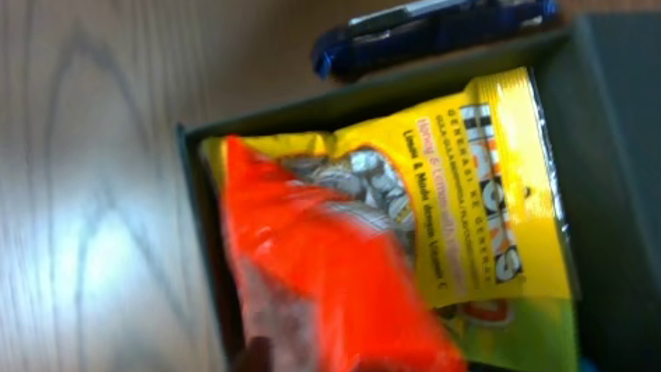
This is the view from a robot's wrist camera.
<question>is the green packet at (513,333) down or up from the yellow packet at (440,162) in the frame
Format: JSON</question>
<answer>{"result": "down"}</answer>
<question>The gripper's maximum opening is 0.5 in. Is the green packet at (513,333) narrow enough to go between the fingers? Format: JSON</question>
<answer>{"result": false}</answer>
